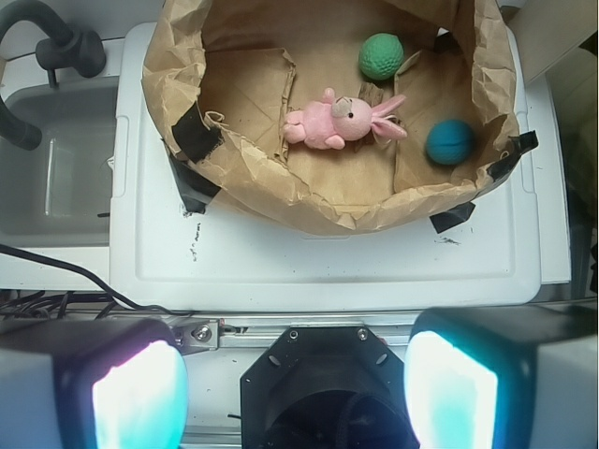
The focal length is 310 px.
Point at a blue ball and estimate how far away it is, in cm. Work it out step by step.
Location: (450, 142)
Edges: (426, 142), (474, 142)
Apparent size = 474 - 426 = 48 px
Physical size ≈ 4.0 cm
Depth = focal length × physical size / apparent size = 310 × 4.0 / 48 = 25.8 cm
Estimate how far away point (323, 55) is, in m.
0.30
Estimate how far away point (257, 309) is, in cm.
28.3
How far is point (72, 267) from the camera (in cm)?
29.1
